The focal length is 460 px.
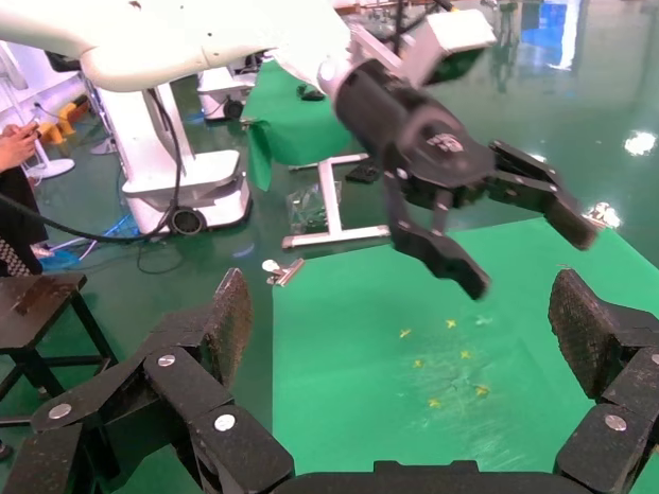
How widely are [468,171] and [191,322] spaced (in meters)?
0.25

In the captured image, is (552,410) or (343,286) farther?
(343,286)

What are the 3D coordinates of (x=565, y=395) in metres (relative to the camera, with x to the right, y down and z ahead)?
(0.272, 0.172, 0.508)

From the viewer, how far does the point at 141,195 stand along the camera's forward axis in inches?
94.81

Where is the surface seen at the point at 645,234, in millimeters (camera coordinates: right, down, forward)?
(1177, -46, 1622)

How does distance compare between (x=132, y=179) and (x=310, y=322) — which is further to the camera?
(x=132, y=179)

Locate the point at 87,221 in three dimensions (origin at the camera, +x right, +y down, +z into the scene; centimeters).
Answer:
(-139.5, -14.9, 279.9)

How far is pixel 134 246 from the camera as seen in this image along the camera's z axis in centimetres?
251.6

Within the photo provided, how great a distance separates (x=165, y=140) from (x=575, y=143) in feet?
6.88

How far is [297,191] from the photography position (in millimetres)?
2787

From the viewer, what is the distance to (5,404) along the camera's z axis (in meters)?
1.65

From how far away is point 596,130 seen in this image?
7.850ft

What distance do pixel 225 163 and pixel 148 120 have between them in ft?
1.53

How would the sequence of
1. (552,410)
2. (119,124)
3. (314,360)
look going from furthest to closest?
(119,124) > (314,360) > (552,410)

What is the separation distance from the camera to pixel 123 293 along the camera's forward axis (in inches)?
86.23

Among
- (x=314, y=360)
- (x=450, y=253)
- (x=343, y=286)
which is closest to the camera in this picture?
(x=450, y=253)

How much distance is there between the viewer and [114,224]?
2.73 metres

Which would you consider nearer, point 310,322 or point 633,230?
point 310,322

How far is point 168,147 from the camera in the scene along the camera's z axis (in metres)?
2.38

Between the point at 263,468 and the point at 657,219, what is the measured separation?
206.8 cm

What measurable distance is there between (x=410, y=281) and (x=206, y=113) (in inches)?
147.50

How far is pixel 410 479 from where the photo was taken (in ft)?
0.22

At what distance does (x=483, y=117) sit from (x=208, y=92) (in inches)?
100.05
